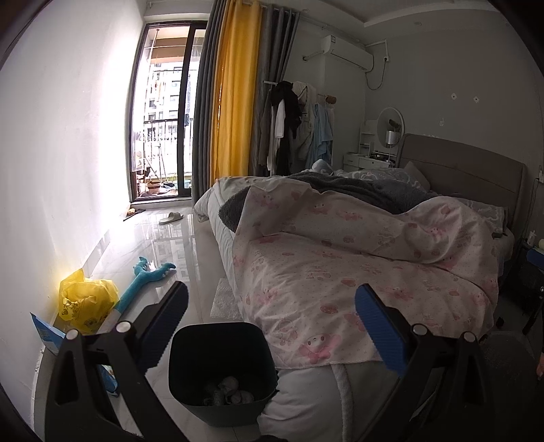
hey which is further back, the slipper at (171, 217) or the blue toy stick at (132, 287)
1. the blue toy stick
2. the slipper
2.
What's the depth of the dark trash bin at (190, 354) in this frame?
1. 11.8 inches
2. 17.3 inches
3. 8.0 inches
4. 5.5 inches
2.
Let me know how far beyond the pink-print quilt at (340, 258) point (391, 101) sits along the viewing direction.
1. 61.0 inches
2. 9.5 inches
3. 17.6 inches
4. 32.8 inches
1.
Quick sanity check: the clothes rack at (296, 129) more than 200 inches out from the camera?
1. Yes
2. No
2.
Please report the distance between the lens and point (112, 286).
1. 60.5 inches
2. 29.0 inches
2.
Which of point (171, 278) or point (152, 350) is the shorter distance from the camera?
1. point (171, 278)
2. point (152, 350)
2.
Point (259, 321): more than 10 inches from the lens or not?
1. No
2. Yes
2.
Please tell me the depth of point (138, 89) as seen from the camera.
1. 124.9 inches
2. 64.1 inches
2.
